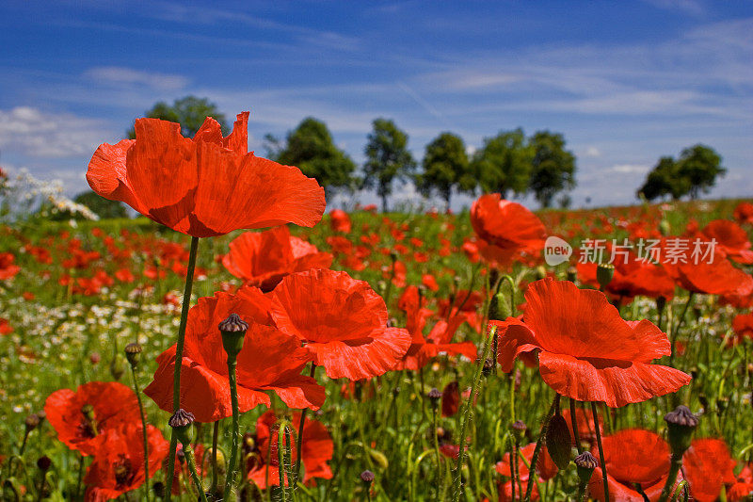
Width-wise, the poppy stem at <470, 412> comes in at 3 mm.
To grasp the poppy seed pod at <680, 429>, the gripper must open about 10 mm.
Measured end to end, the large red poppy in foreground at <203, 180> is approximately 92 mm.
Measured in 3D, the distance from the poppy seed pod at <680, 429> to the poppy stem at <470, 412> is 78 mm.
